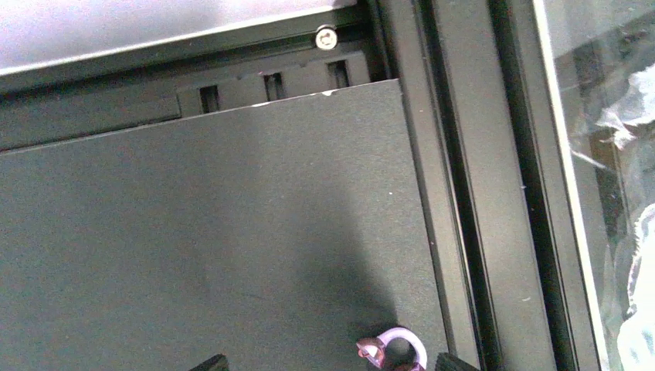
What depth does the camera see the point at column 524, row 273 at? Around 135 millimeters.
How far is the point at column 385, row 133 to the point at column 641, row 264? Around 111 millimeters.
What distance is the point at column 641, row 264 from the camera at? Around 129 millimeters.
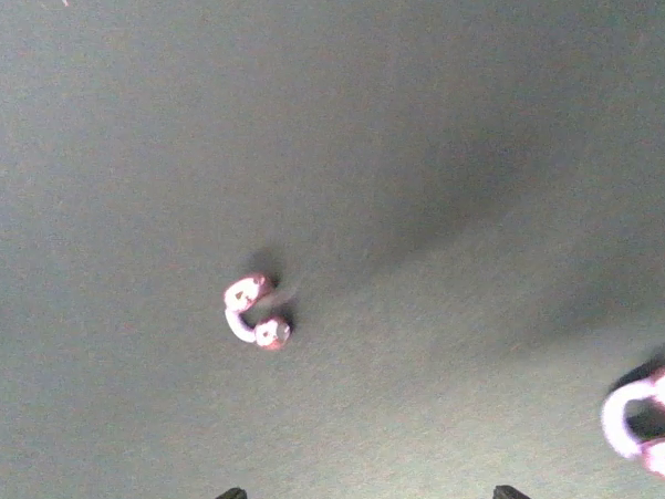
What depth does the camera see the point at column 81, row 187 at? Around 228 millimeters.
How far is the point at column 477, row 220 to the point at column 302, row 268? Around 65 millimeters.
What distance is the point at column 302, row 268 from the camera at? Around 178 millimeters.
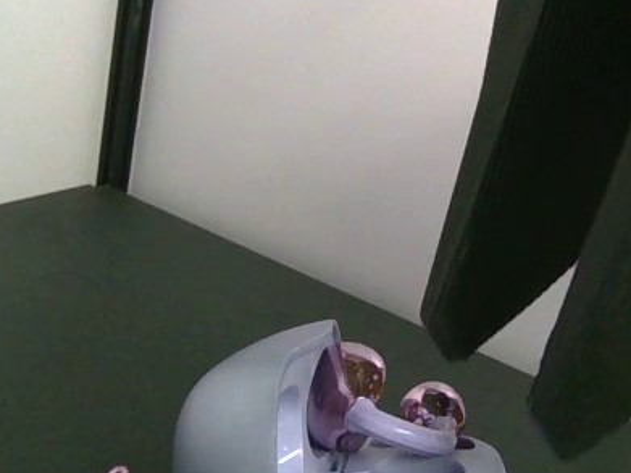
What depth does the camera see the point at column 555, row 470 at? Around 554 millimeters.
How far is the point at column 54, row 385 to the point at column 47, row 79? Around 405 millimeters.
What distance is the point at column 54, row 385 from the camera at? Around 553 millimeters.
